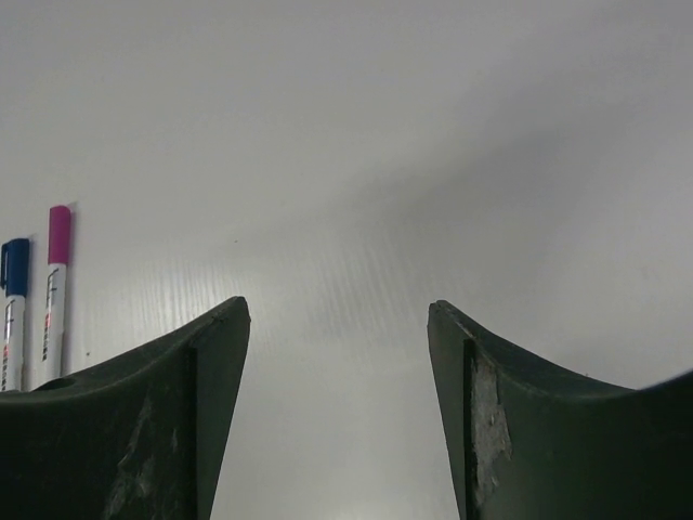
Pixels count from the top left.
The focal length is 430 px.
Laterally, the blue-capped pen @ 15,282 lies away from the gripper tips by 226 millimeters to the left.
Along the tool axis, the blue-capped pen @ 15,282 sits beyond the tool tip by 85 millimeters.
